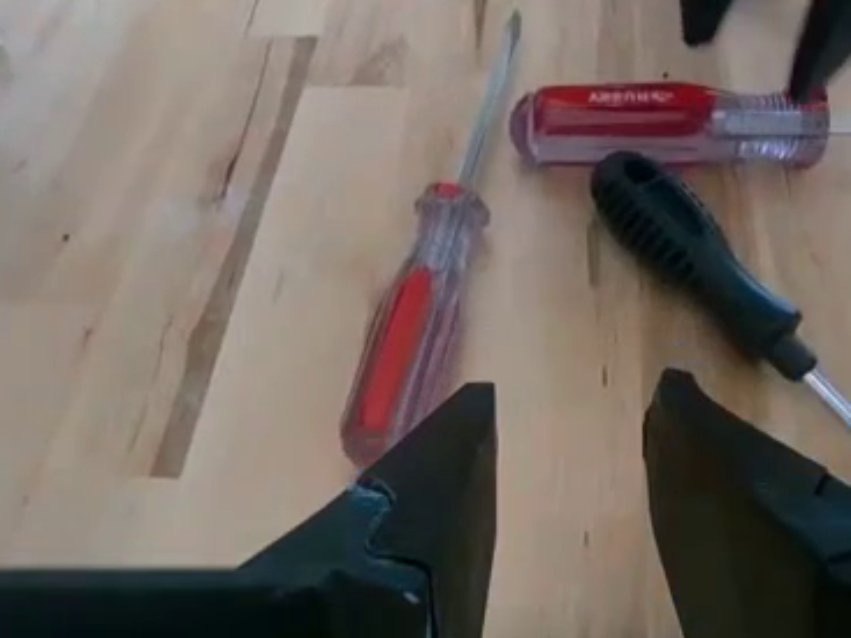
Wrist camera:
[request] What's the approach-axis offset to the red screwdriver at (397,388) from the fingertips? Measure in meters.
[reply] 0.092 m
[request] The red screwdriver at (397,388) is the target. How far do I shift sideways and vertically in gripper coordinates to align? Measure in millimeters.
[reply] left: 39 mm, then down: 43 mm
